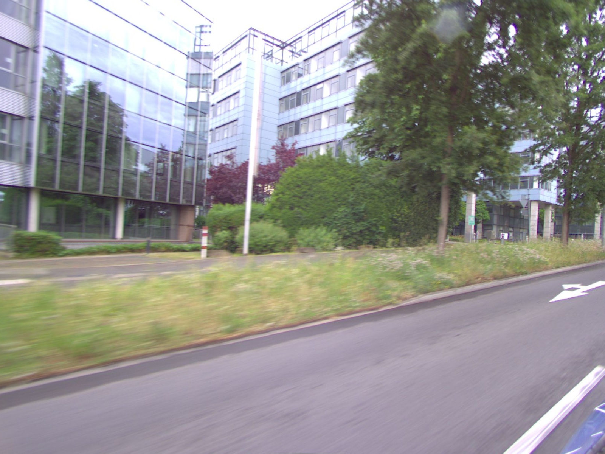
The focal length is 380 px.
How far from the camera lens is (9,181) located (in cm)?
1976

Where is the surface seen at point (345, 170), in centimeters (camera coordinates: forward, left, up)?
(1834, -211, 264)

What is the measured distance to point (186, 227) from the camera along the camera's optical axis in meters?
29.9

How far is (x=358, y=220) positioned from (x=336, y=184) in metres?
1.97

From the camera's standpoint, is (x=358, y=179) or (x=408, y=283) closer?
(x=408, y=283)

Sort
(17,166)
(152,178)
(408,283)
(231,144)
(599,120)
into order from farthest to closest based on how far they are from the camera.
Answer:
(231,144) → (152,178) → (17,166) → (599,120) → (408,283)

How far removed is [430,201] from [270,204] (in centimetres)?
886

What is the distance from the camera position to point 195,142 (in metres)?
29.3

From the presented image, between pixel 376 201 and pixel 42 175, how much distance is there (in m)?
17.7

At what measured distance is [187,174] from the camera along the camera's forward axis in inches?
1159

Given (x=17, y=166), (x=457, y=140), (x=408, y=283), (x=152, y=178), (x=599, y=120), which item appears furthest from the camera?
(x=152, y=178)

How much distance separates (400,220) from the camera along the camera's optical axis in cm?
1916

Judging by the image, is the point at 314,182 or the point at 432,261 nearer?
the point at 432,261

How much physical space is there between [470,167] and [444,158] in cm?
97

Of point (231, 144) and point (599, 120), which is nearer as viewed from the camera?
point (599, 120)

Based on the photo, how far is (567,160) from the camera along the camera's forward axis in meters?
20.3

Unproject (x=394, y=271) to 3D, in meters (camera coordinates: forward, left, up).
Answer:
(8.58, -2.11, -0.97)

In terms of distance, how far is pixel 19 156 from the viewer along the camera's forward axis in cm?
2036

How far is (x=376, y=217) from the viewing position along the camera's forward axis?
18.4m

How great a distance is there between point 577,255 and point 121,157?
2547 centimetres

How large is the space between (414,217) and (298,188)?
257 inches

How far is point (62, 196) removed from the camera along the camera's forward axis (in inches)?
1082

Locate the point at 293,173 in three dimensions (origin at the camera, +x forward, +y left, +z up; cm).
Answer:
(1878, 43, 257)
